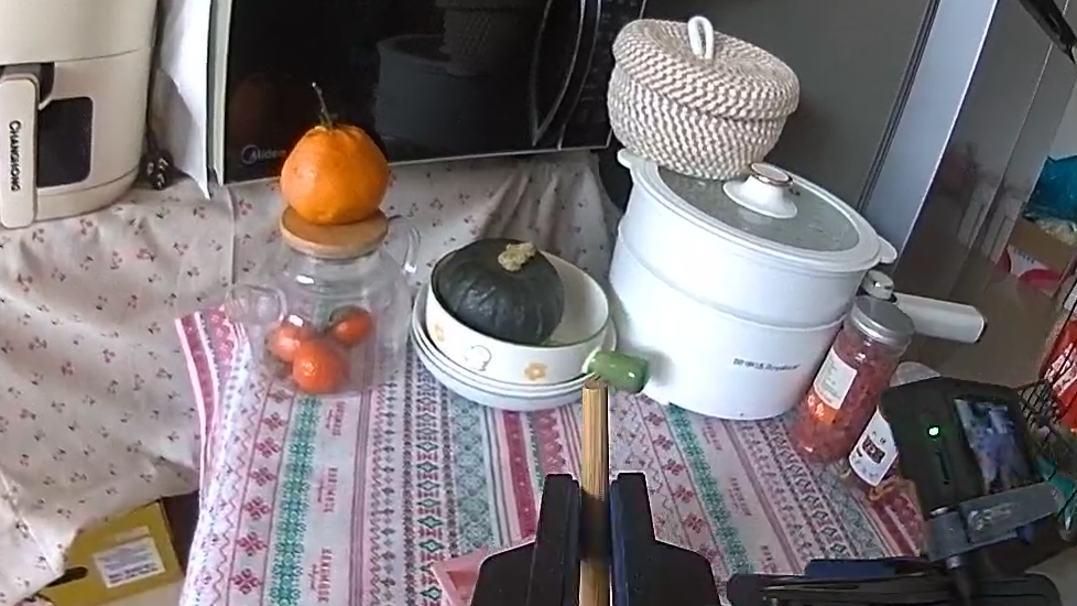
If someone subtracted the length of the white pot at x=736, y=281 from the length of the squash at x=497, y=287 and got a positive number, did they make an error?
yes
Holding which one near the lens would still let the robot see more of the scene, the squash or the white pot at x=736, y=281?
the squash
